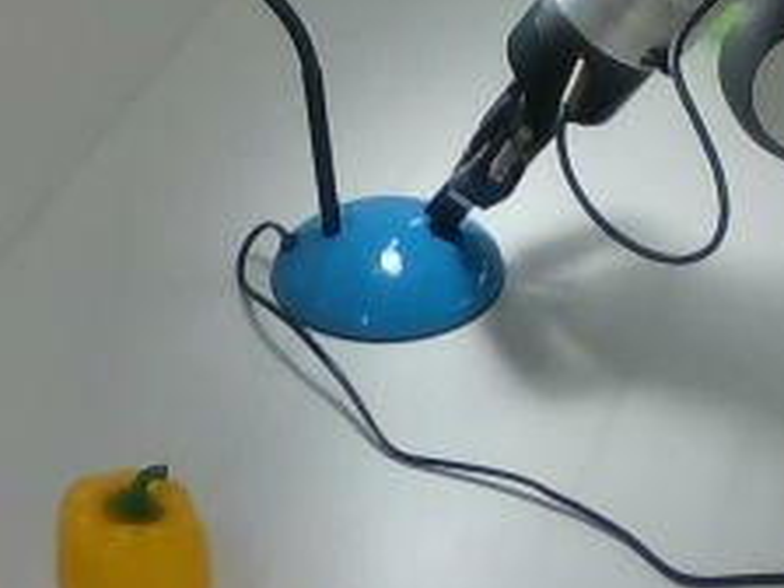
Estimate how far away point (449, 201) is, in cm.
123.6
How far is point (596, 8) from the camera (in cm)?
109.6
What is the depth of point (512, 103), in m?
1.179
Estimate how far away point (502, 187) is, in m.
1.159
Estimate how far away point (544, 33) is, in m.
1.132
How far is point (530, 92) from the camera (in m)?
1.147
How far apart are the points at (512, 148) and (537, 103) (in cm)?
3.0
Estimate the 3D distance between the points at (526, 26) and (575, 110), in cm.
5.2
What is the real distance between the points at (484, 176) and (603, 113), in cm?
7.3
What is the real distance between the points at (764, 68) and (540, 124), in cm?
18.7
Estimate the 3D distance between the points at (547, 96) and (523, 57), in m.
0.025
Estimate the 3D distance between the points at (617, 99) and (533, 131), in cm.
4.9
